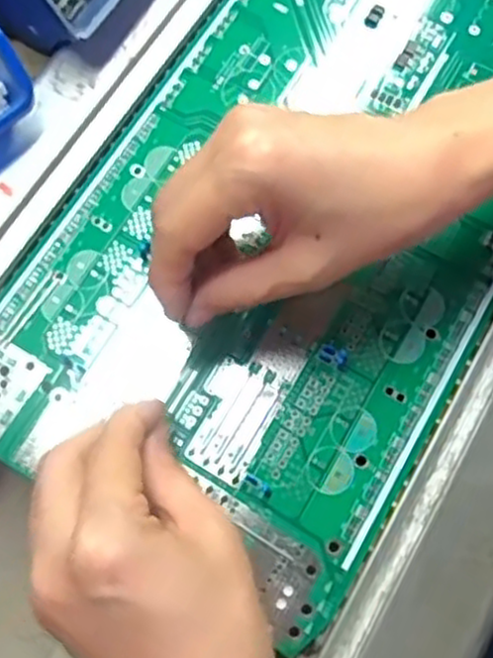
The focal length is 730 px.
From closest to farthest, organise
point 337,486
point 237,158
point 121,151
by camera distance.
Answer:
point 237,158 < point 337,486 < point 121,151

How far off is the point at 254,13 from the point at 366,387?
19.7 centimetres

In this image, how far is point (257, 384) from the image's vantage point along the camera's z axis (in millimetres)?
309

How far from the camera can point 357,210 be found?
9.37 inches

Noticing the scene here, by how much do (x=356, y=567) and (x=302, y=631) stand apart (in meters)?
0.03

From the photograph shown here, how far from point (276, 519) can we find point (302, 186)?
0.445 ft

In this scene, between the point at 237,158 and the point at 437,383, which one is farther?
the point at 437,383

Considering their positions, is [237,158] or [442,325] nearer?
[237,158]

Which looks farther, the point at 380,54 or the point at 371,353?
the point at 380,54

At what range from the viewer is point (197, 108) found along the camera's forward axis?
34.4 cm

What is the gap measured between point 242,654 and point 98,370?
0.13m

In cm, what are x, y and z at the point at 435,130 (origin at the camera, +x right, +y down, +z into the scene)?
(6.6, -6.9, 25.1)

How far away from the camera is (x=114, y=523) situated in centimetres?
22.7

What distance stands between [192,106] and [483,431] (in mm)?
197

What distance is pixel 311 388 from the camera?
307 millimetres

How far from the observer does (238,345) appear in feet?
1.03

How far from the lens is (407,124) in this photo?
0.25 m

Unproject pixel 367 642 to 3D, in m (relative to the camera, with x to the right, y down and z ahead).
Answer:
(0.044, 0.113, 0.275)

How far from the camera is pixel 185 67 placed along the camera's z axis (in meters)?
0.35

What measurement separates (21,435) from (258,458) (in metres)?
0.10

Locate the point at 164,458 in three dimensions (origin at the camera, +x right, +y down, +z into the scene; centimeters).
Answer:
(-3.0, 4.8, 27.4)

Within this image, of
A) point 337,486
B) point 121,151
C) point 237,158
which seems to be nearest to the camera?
point 237,158

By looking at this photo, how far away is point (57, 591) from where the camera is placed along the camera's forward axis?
22.9 centimetres
